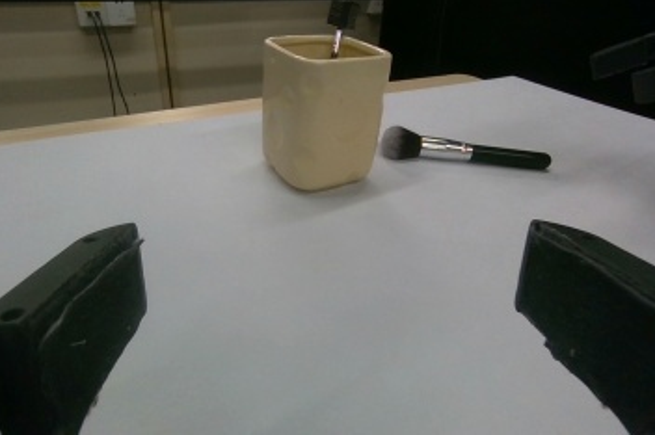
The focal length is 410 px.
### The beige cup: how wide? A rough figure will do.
4 in

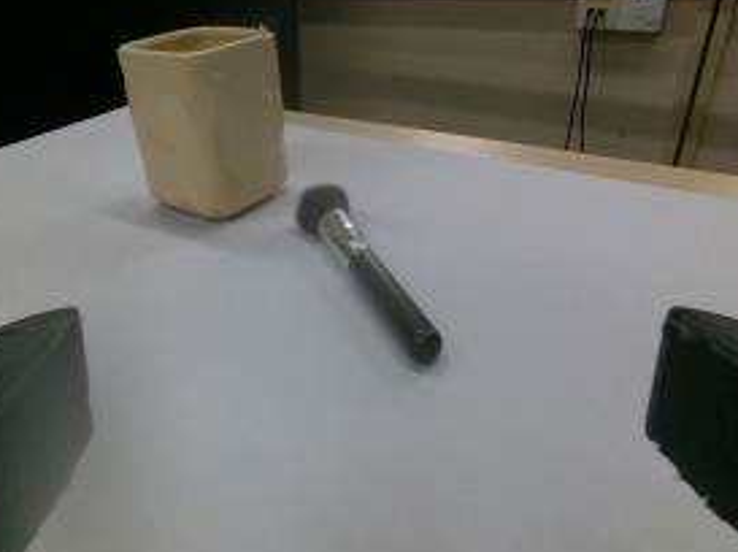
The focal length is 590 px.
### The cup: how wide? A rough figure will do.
4 in

